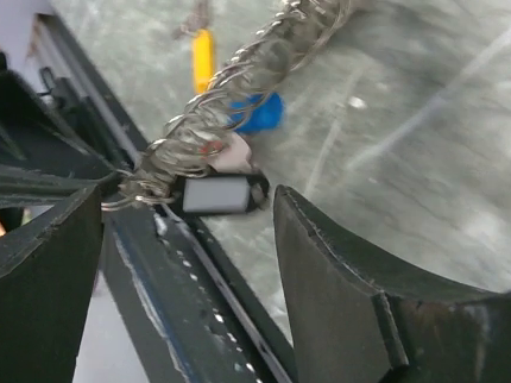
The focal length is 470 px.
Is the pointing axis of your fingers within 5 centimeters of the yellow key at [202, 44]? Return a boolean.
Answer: false
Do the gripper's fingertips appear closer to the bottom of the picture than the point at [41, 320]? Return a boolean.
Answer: false
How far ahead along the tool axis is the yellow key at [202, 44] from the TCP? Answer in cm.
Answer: about 18.6 centimeters
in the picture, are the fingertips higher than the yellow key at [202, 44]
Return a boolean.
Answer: false
